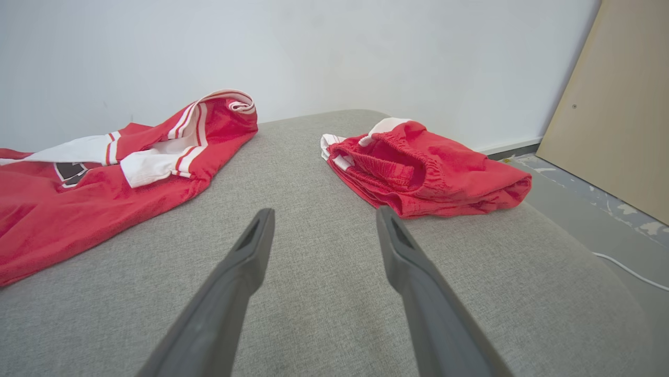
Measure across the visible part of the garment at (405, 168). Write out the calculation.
True span ≈ 19.6 cm
Opposite edges: (331, 134), (494, 210)
Apparent span = √((494 - 331)² + (210 - 134)²) = 180 px
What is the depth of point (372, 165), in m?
0.248
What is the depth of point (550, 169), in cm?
88.8
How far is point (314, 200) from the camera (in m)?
0.255
